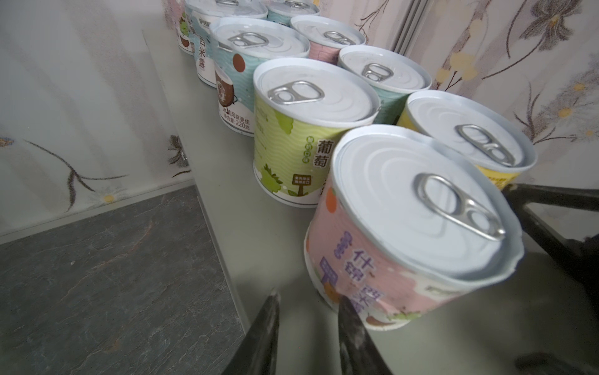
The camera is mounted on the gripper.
Operator: How far back from the lens is the spot at (229, 207)? Measure in centimeters. Round it. Digits only.
Robot: 13
Operator: Can you tell me whether the spot at (528, 59) or the spot at (76, 287) is closer to the camera?
Robot: spot at (76, 287)
Operator: Out of the spot at (186, 121) and the spot at (138, 226), which is closer in?
Robot: spot at (186, 121)
Operator: Would the spot at (289, 188) be more than 7 cm from the camera in this shot?
Robot: Yes.
Operator: Measure the straight-line distance from the spot at (229, 207) to the spot at (289, 188). Measure in centimeters. Round it. Digits only.
Robot: 4
Operator: How far do you reckon the spot at (138, 226) is from the spot at (305, 238)? Measure in centimeters. Round it. Digits only.
Robot: 51
